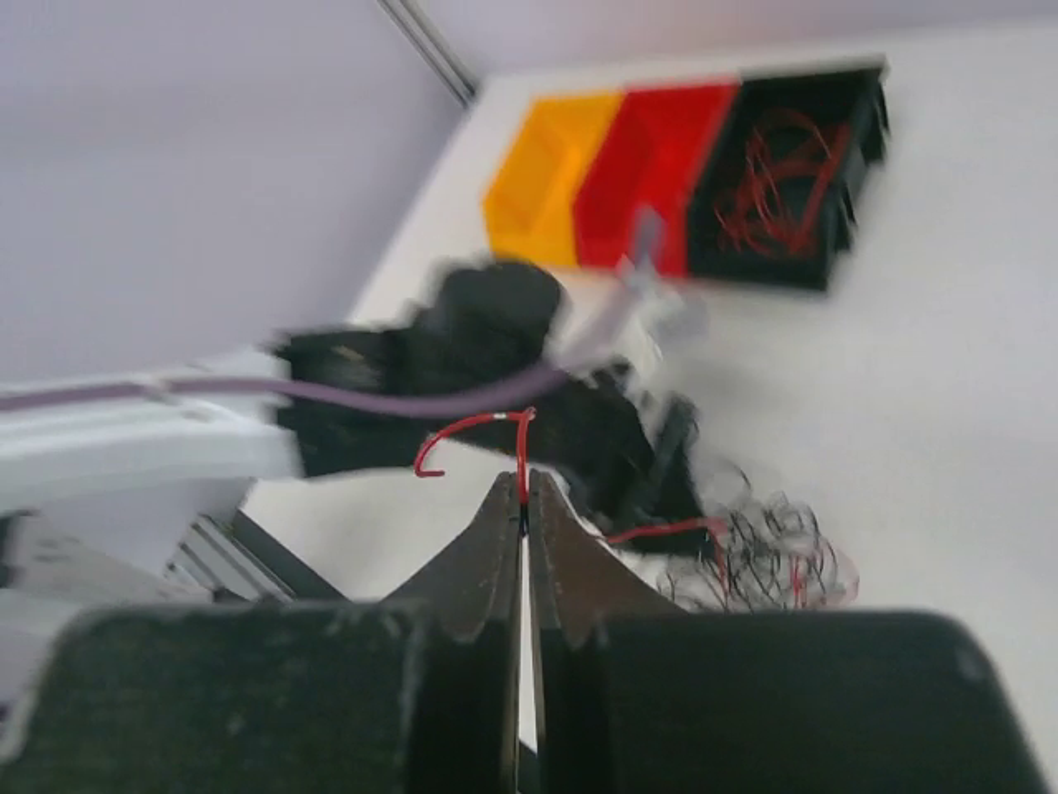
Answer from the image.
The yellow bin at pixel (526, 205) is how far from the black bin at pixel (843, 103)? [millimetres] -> 334 millimeters
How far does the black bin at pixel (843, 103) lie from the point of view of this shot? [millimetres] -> 530 millimeters
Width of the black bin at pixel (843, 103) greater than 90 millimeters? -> yes
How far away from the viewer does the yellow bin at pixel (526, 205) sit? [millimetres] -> 732 millimeters
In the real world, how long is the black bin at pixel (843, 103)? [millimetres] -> 180 millimeters
